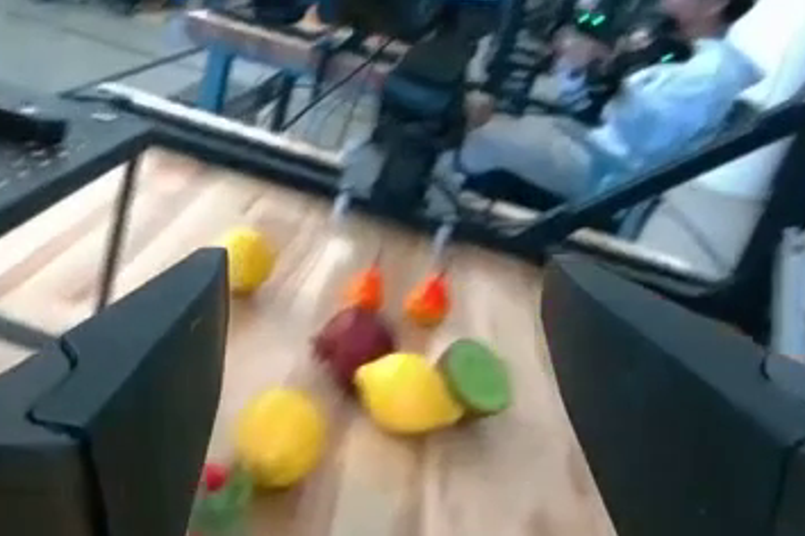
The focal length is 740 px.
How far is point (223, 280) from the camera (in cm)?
10.1
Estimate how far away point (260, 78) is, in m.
1.915
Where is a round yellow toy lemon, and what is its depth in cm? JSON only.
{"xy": [283, 421], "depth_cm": 35.5}
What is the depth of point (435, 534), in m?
0.355
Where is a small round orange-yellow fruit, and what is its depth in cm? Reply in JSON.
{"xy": [249, 250], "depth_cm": 52.8}
